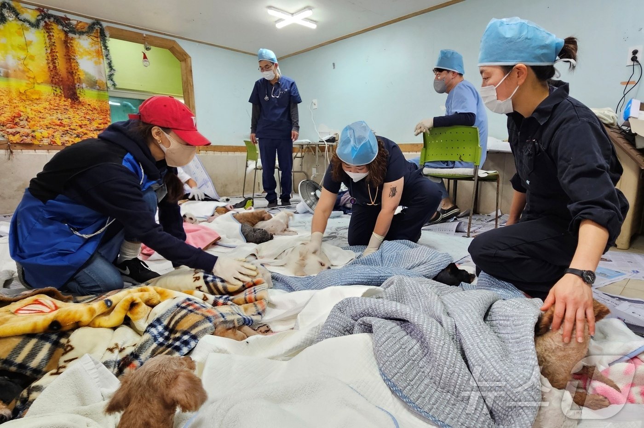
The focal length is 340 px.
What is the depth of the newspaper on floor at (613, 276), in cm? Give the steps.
Opposite edges: (596, 275), (629, 275)
Actual size ≈ 14.7 cm
Size in the image = 629 - 596 = 33 px
Depth = focal length * actual size / size in the image = 340 * 14.7 / 33 = 151.5 cm
